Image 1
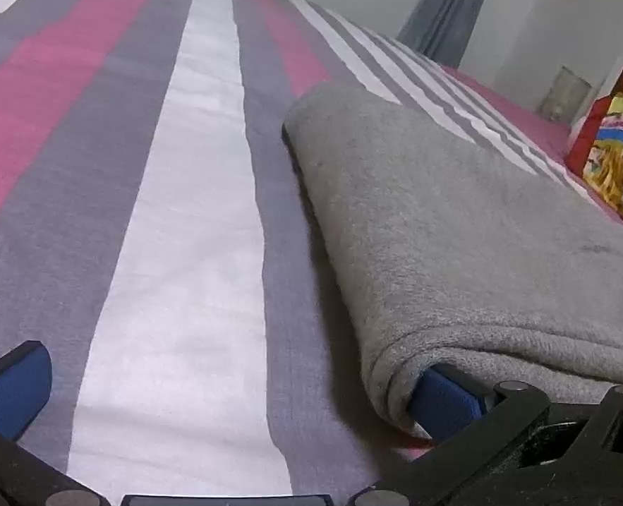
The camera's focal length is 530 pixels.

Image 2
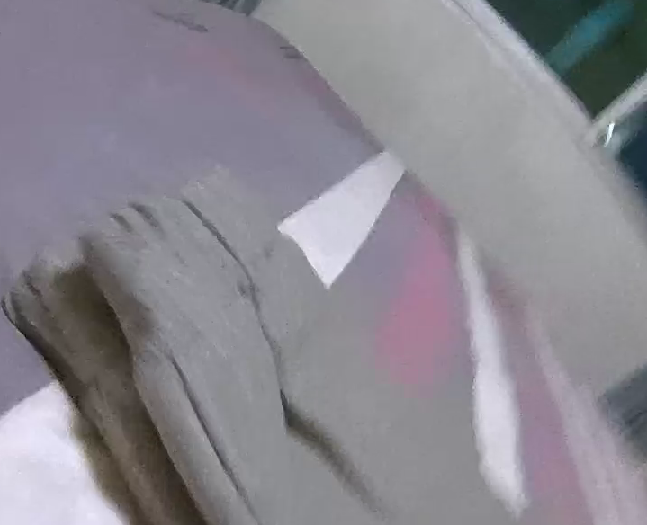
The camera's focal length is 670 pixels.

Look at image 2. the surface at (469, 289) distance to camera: 847 mm
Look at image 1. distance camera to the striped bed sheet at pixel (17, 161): 193 mm
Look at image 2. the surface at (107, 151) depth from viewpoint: 312 mm
